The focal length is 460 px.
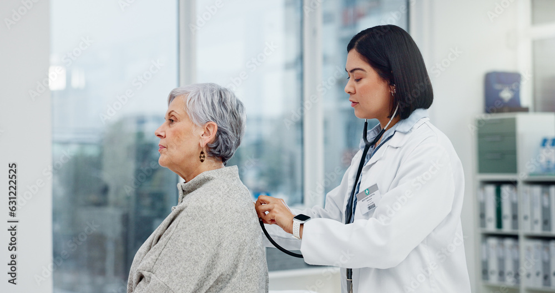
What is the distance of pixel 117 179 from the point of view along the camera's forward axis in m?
2.54

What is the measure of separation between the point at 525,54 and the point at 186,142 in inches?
128

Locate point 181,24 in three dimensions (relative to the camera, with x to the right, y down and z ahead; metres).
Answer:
(-0.57, -0.73, 2.73)

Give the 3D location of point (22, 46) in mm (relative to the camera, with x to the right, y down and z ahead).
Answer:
(-1017, -396, 1815)

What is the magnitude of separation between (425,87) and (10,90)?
154 cm

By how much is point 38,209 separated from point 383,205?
1397 mm

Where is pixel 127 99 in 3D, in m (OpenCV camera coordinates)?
(-0.85, -0.26, 2.57)

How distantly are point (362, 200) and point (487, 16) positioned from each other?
278 centimetres

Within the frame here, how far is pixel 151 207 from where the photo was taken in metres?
2.65

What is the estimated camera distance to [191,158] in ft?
4.44

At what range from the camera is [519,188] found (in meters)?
3.14

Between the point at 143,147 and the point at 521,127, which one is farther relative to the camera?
the point at 521,127

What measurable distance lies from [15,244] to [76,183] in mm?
674

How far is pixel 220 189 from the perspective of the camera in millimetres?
1248

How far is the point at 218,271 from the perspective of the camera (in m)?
1.15

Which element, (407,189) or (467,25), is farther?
(467,25)

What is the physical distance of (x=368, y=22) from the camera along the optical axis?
11.1 feet

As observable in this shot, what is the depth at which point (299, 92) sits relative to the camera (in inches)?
126

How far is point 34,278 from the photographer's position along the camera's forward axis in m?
1.82

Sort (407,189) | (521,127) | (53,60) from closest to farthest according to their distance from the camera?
(407,189)
(53,60)
(521,127)

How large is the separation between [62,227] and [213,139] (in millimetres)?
1460

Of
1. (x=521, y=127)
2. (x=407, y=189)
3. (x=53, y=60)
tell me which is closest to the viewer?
(x=407, y=189)
